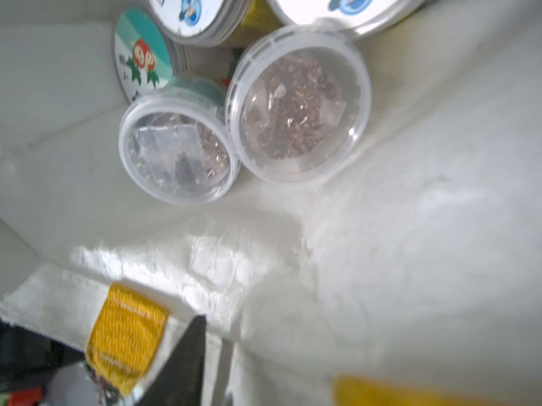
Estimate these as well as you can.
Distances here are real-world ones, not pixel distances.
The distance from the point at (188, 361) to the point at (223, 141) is 9.1 cm.
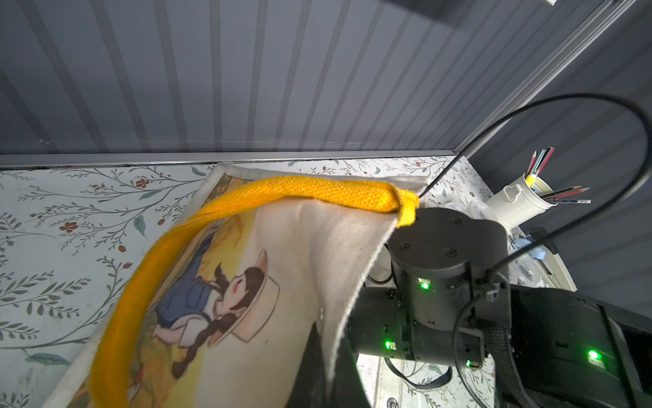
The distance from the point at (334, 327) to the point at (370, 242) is 3.3 cm.
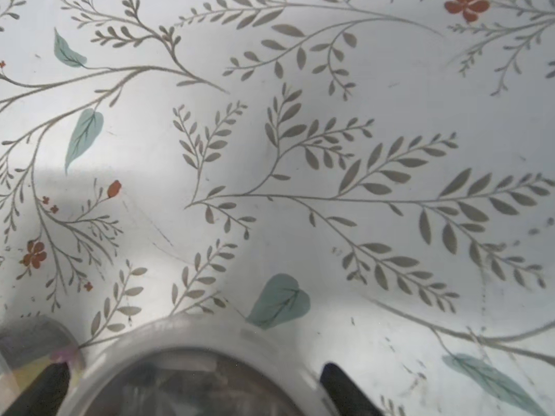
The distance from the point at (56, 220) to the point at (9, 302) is 4.4 cm.
